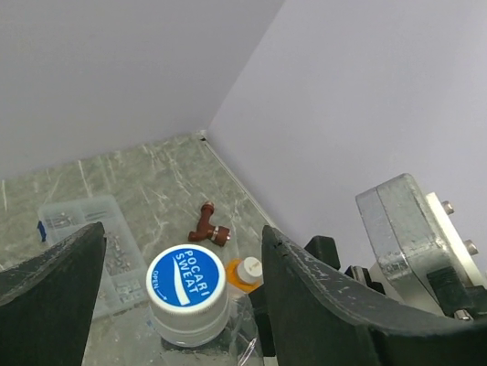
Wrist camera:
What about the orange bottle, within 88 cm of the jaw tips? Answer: yes
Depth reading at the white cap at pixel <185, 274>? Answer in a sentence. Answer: From the viewpoint of this photo, the white cap at pixel <185, 274> is 14.2 cm away.
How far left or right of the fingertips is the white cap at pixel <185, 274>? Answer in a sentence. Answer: Seen from the wrist camera, the white cap at pixel <185, 274> is offset from the fingertips by 0.1 cm right.
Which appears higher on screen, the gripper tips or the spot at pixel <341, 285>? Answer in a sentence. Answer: In the 2D image, the gripper tips appear higher than the spot at pixel <341, 285>.
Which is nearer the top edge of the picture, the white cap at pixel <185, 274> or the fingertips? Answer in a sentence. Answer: The fingertips are closer to the top edge than the white cap at pixel <185, 274>.
